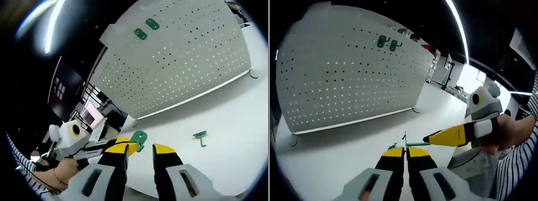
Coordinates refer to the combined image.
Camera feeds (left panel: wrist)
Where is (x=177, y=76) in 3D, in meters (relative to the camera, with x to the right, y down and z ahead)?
(0.136, -0.091, 0.283)

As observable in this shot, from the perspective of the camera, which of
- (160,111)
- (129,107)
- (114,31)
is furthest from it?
(114,31)

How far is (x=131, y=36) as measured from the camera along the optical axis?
0.748 ft

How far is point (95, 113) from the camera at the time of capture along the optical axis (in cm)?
71.3

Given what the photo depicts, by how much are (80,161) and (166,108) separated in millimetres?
390

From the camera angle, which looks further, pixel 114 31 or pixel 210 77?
pixel 114 31

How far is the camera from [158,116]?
1.408 feet

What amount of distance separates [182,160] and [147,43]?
36.7 cm

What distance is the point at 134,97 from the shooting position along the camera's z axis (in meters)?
0.425

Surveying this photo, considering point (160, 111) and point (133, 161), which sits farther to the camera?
point (160, 111)

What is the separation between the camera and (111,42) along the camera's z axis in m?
2.293

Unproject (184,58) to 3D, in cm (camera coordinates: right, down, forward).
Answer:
(14.1, -14.0, 22.9)

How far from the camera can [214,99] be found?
0.231 meters

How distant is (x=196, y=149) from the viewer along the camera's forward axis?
18.4cm

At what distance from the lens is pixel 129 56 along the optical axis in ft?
0.933

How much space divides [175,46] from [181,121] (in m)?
0.259

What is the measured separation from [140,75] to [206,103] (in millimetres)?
272

